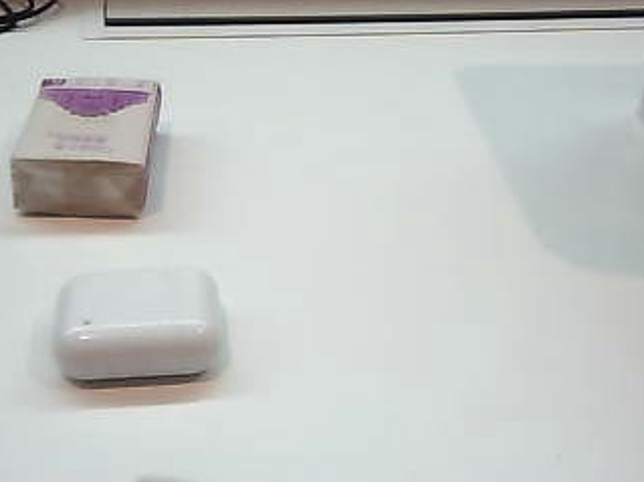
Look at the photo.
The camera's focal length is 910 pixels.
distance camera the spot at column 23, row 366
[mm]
approximately 303 millimeters
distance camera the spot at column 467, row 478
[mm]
approximately 280 millimeters
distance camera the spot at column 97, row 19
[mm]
approximately 533 millimeters
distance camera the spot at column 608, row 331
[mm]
approximately 339 millimeters
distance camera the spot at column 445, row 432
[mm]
approximately 294 millimeters
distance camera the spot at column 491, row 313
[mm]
approximately 342 millimeters
